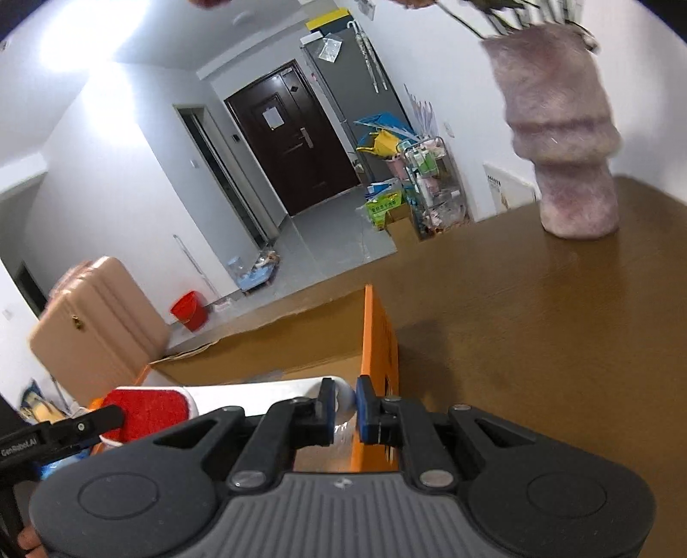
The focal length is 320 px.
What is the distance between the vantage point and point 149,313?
514 mm

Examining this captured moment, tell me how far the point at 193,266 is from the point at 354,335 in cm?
277.0

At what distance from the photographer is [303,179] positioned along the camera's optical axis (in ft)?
14.047

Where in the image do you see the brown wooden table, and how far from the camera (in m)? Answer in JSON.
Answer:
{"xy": [537, 344], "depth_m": 0.220}

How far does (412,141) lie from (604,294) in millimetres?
1945

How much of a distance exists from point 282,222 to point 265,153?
1064 millimetres

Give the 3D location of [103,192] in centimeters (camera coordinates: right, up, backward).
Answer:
(-226.4, 109.4, -219.6)

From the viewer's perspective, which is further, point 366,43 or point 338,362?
point 366,43

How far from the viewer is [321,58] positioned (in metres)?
2.043

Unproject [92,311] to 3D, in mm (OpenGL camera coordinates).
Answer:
(-402, -2, -390)

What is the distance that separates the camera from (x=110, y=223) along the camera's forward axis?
7.769 feet

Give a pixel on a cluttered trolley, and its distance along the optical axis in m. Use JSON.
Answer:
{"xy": [434, 189], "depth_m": 1.692}

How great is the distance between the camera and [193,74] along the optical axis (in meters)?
3.010

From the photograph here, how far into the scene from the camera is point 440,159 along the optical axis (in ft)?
5.237

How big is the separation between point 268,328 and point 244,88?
4631mm

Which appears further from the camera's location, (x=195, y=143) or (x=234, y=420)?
(x=195, y=143)

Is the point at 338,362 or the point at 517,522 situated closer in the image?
the point at 517,522

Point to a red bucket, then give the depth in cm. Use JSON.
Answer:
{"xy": [189, 311], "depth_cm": 272.5}

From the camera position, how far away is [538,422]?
17.2 cm

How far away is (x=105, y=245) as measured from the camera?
248.7 centimetres
